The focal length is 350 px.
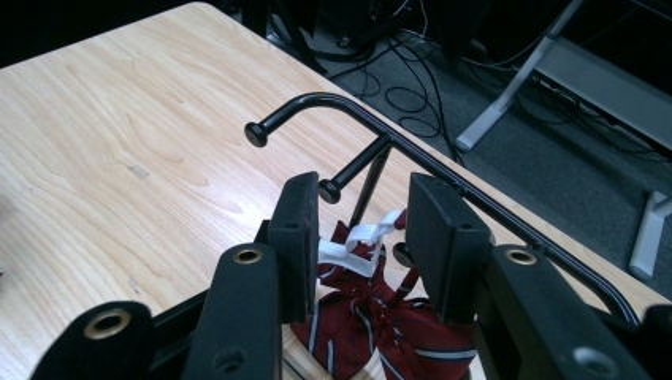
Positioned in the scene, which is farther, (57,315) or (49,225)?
(49,225)

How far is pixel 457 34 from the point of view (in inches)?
61.07

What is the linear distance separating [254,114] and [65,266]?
250 millimetres

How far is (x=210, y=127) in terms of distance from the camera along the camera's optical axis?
0.409m

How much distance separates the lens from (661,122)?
1279mm

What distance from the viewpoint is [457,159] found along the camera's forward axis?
1.390 m

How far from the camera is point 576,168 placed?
148.7cm

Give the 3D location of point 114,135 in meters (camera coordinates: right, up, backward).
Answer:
(-0.244, 0.060, -0.379)

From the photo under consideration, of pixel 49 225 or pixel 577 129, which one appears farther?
pixel 577 129

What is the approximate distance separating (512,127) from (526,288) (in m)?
1.724

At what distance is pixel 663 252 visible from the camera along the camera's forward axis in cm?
129.5

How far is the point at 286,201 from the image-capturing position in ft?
0.286

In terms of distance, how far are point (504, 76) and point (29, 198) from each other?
6.362 feet

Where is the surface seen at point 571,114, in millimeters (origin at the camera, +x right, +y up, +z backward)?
(1184, 377, -1716)

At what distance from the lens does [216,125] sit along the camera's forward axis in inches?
16.26

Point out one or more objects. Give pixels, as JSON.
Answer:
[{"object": "bow tie", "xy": [373, 328]}]

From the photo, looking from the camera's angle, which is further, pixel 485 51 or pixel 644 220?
pixel 485 51

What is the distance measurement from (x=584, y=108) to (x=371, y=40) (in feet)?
3.702
